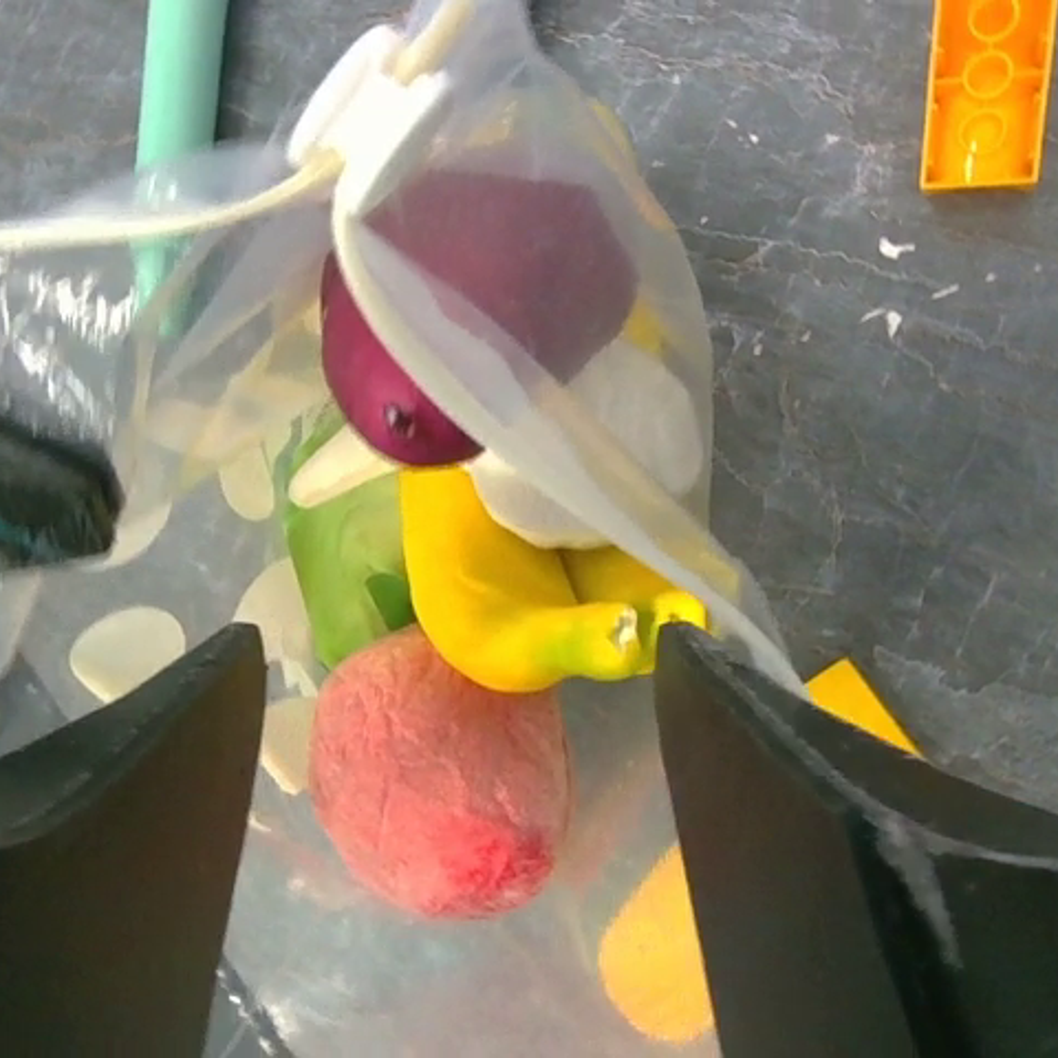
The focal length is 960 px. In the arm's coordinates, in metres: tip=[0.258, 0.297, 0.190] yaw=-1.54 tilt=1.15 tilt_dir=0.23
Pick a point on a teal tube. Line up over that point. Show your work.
Teal tube: at (173, 111)
Spot straight below the gripper: (545, 660)
Gap right in the picture ≈ -0.207 m
Gap up in the picture ≈ 0.260 m
Picture right, in the arm's axes = (cos(yaw), sin(yaw)) = (cos(-1.54), sin(-1.54)) = (0.031, -1.000)
Picture up, in the arm's axes = (-sin(yaw), cos(yaw)) = (1.000, 0.031)
Move = gap right × picture right + gap up × picture up = -0.207 × (0.031, -1.000) + 0.260 × (1.000, 0.031) = (0.254, 0.215) m
New position = tip + move = (0.258, 0.297) + (0.254, 0.215) = (0.512, 0.512) m
Length of the move = √(0.254² + 0.215²) = 0.333 m
Already lined up (within 0.02 m)? 0.333 ≥ 0.02, so no
